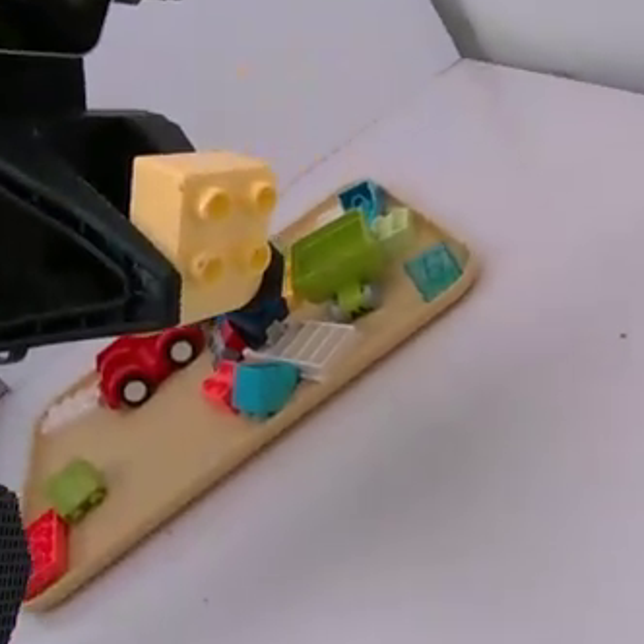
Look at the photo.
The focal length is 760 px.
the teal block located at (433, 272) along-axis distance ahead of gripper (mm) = 390
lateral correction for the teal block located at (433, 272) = right
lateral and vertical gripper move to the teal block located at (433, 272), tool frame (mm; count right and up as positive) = 32, -172
